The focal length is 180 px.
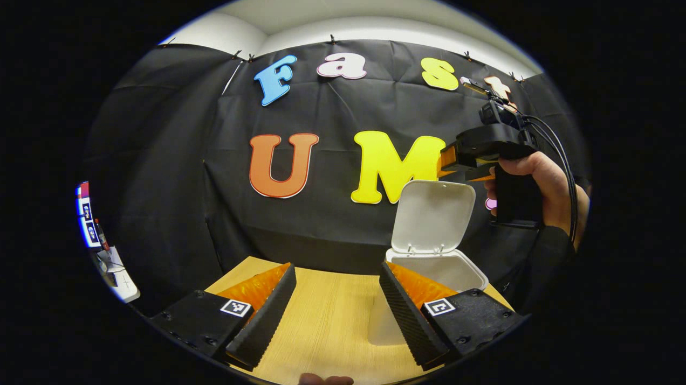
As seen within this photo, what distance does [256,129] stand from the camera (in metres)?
0.609

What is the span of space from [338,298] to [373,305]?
0.110 metres

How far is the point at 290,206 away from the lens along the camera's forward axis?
613 mm

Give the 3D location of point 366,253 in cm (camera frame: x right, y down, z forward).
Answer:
(9.0, 25.7, 60.2)

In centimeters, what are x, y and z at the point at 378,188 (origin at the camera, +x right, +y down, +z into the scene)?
(12.4, -1.5, 59.5)

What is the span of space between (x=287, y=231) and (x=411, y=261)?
0.464 m

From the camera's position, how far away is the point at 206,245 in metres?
0.581

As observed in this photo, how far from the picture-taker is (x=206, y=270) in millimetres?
556

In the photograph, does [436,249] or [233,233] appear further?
[233,233]

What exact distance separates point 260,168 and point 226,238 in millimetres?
408

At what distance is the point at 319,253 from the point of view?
2.024ft

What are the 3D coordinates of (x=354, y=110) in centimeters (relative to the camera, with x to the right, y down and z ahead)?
(4.3, -35.3, 58.2)

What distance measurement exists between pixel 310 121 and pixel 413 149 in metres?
0.400

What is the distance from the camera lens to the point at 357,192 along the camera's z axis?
59.8 centimetres

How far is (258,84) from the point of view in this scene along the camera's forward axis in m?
0.586

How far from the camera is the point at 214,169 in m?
0.600

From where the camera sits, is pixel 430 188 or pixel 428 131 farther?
pixel 428 131

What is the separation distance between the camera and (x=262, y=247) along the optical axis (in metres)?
0.639

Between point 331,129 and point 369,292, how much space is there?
66.0cm

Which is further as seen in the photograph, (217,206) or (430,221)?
(217,206)

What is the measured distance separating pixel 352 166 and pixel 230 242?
66.4cm
